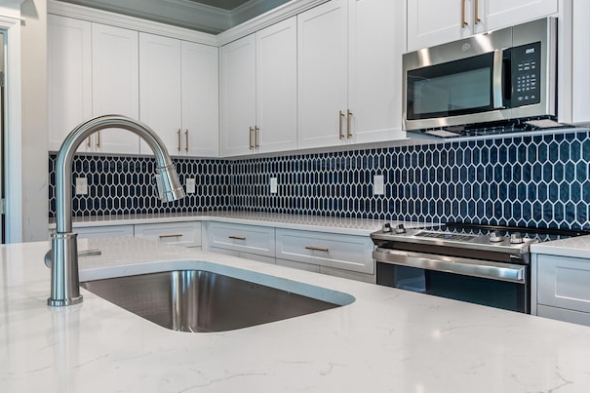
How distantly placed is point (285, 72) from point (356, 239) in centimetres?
146

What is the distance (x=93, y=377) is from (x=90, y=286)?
2.70 ft

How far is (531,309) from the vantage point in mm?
1940

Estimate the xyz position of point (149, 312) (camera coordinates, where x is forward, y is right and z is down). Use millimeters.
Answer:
(1496, -425, 339)

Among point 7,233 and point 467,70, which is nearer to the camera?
point 467,70

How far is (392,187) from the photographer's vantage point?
3.26 m

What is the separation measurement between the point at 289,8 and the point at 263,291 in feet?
8.67

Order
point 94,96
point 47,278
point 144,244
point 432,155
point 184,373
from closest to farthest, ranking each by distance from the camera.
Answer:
point 184,373, point 47,278, point 144,244, point 432,155, point 94,96

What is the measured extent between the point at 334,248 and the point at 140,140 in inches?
73.6

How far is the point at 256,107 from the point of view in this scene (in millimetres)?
3873

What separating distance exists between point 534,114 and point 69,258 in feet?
6.18

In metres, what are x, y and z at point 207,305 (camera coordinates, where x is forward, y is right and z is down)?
(1.53, -0.26, 0.33)

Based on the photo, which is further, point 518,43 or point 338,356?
point 518,43

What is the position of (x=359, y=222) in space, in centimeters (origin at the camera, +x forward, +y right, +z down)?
(311, 39, 16)

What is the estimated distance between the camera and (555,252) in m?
1.86

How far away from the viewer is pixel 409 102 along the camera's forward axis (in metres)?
2.64

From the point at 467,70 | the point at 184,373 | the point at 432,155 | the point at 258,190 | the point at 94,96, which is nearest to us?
the point at 184,373

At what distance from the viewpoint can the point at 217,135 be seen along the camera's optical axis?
4.28m

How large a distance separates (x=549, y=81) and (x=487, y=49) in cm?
32

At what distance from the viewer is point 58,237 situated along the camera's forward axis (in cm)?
98

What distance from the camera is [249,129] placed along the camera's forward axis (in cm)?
396

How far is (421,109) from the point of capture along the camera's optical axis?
2585mm
